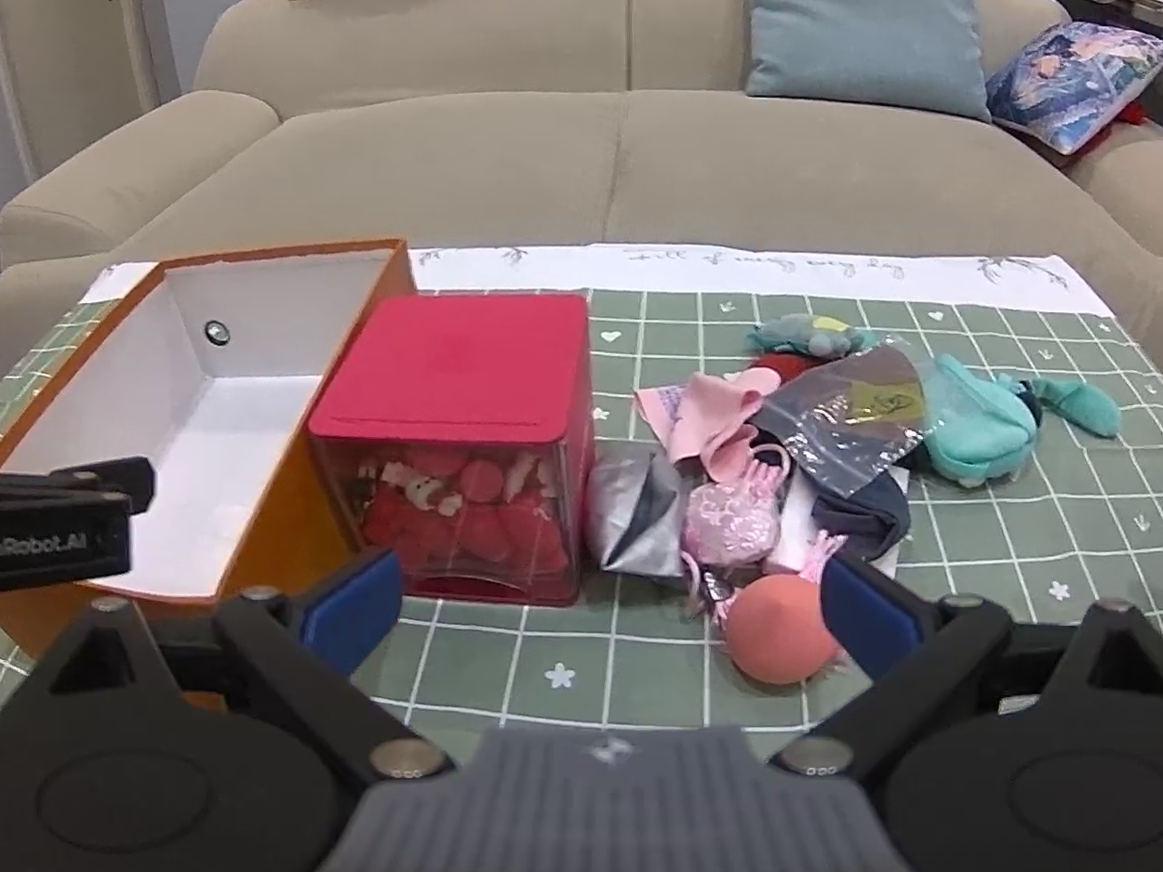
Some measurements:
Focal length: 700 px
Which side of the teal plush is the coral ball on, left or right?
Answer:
Left.
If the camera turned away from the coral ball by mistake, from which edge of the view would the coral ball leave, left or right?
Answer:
Right.
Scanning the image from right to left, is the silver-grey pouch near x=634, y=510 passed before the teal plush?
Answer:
No.
